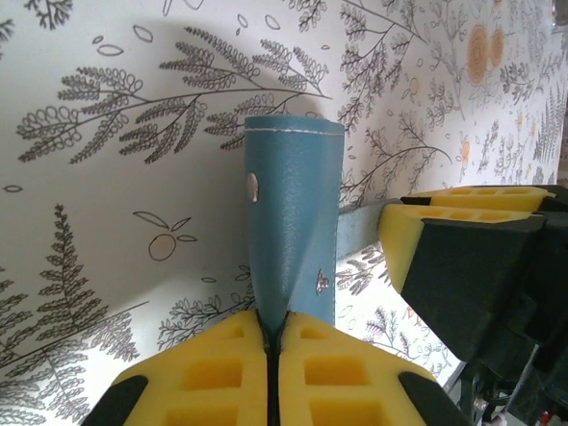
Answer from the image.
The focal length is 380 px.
Question: Distance, please: fingertips to the paler blue strap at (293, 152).
A. 3 centimetres
B. 5 centimetres
Answer: B.

